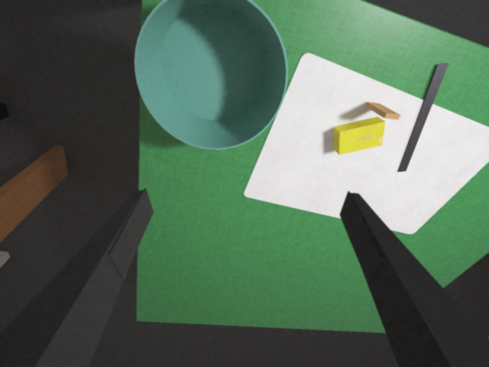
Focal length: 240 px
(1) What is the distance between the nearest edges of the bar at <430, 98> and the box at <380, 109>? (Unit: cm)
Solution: 9.1
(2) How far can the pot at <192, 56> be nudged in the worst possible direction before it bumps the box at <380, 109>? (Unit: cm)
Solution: 19.7
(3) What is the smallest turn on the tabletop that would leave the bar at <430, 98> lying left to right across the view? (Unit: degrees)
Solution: 86
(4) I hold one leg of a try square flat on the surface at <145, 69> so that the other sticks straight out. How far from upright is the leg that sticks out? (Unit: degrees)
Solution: 85
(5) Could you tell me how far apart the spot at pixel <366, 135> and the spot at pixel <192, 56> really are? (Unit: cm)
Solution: 36.7
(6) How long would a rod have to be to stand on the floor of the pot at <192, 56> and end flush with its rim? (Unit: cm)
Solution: 10.0
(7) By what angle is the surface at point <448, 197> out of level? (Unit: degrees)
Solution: 3
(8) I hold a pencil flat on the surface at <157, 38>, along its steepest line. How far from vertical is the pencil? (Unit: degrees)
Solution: 8
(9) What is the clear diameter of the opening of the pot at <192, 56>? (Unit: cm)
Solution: 20.7
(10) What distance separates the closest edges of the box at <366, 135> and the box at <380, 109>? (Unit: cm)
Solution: 1.9
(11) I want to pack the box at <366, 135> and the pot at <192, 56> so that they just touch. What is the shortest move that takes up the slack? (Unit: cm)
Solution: 16.4
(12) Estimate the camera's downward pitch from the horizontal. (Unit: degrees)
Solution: 55
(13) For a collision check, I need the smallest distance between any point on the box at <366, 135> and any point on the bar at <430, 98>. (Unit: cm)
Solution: 8.0
